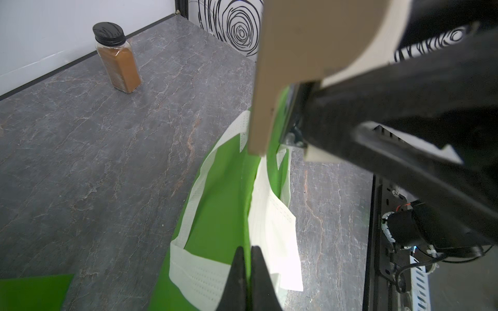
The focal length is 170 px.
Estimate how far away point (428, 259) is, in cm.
35.6
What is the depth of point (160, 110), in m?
0.369
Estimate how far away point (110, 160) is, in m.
0.299
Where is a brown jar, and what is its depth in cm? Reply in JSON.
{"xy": [113, 47], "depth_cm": 29.2}
